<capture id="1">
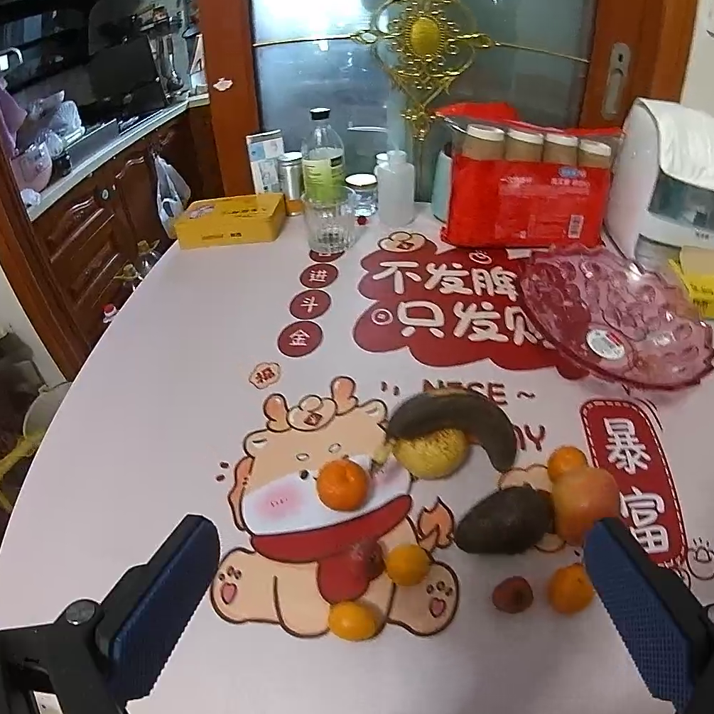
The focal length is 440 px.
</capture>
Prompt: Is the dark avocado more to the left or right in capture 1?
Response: right

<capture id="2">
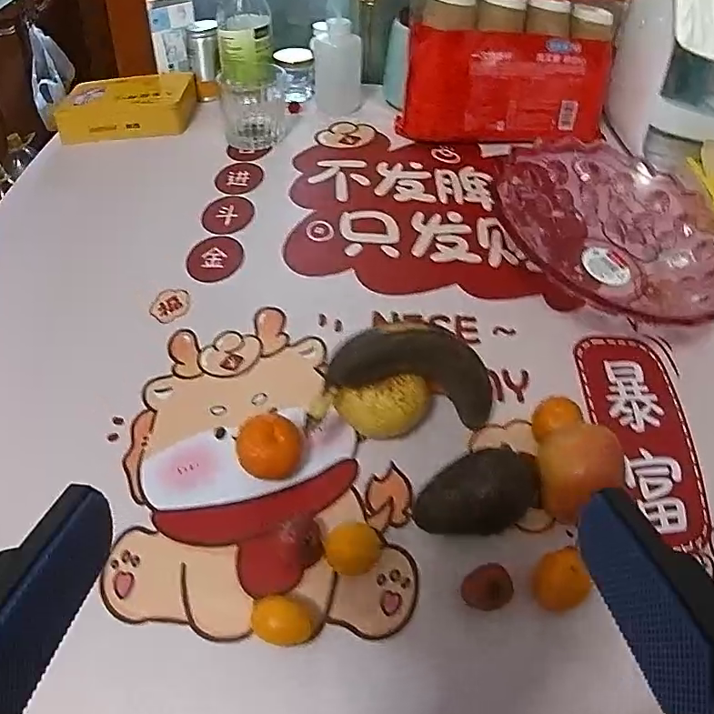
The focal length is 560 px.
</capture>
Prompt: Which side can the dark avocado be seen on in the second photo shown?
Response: right

